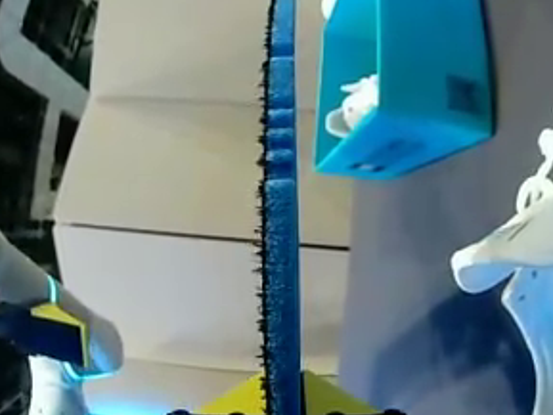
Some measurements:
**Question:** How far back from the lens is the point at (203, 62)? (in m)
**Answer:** 1.87 m.

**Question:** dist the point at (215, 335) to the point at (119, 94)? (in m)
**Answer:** 1.30 m.

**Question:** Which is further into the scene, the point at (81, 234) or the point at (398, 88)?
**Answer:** The point at (81, 234).

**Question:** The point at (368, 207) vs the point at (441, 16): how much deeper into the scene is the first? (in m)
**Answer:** 0.44 m.

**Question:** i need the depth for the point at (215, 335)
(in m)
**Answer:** 1.90 m.

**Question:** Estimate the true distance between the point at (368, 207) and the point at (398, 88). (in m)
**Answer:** 0.48 m.

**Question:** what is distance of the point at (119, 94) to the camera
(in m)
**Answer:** 1.89 m.

